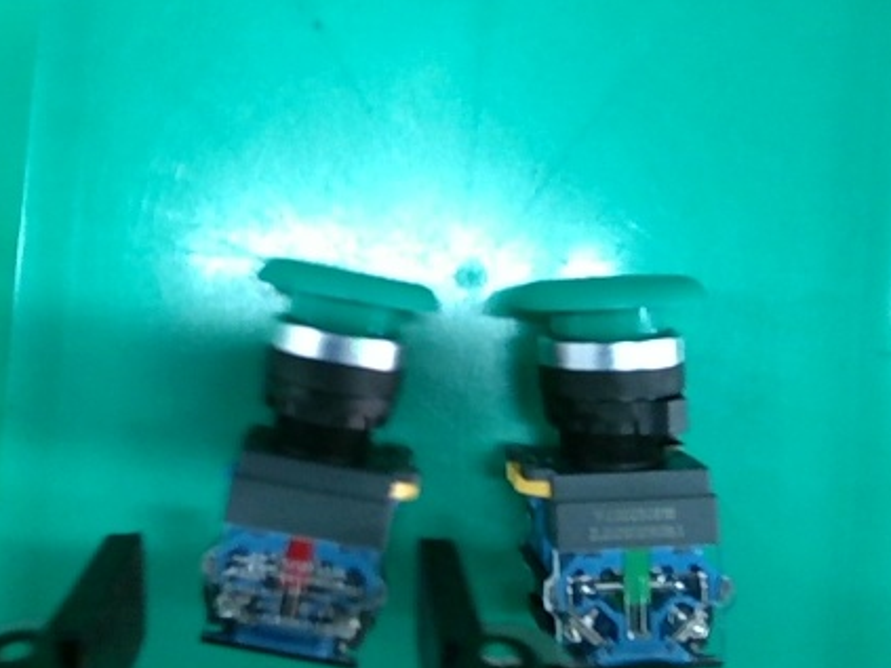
planar gripper move to the green tray @ x=502, y=30: right: 5.0 cm and up: 11.6 cm
forward distance from the fingertips along the approach axis to the green tray @ x=502, y=30: 4.2 cm
